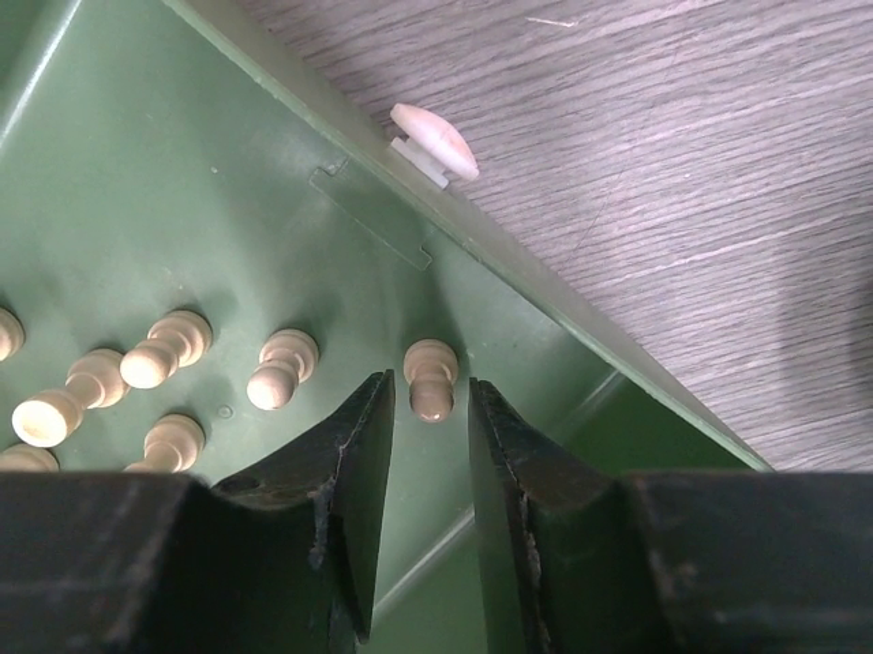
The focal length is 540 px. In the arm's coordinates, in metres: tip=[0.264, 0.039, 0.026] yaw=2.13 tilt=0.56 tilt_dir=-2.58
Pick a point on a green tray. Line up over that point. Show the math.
Green tray: pixel (186, 169)
Where the gripper would land: (428, 390)
Offset right in the image ≈ -0.065 m
Offset up in the image ≈ 0.058 m
Image right, in the arm's axes = (cos(yaw), sin(yaw)) = (cos(2.13), sin(2.13)) = (-0.531, 0.848)
Image up, in the arm's axes = (-sin(yaw), cos(yaw)) = (-0.848, -0.531)
Move = offset right × image right + offset up × image up = -0.065 × (-0.531, 0.848) + 0.058 × (-0.848, -0.531) = (-0.015, -0.086) m
Target = tip + move = (0.264, 0.039) + (-0.015, -0.086) = (0.249, -0.047) m
Distance to move = √((-0.015)² + (-0.086)²) = 0.087 m
Lined up already (within 0.02 m)? 0.087 ≥ 0.02, so no
